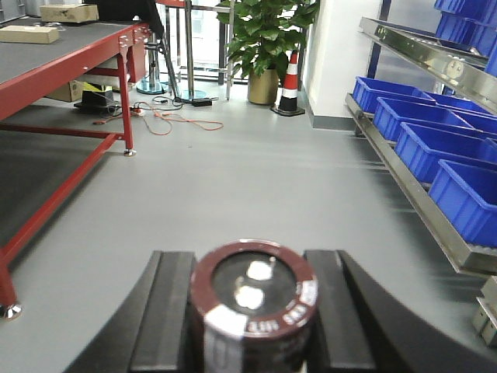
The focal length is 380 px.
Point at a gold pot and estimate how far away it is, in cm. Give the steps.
Position in the image: (265, 87)
Opposite edges: (260, 104), (264, 71)
Apparent size = √((264 - 260)² + (104 - 71)²) = 33 px
Physical size ≈ 28.7 cm
Depth = focal length · physical size / apparent size = 380 · 28.7 / 33 = 330.5 cm
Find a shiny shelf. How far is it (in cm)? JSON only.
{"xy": [418, 50], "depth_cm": 178.9}
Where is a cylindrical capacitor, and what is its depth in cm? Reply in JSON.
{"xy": [252, 299], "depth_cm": 9.0}
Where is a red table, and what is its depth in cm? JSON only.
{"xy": [70, 74], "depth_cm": 165.2}
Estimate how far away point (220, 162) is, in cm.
245.1
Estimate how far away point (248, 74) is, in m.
3.405
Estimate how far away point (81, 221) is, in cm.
185.2
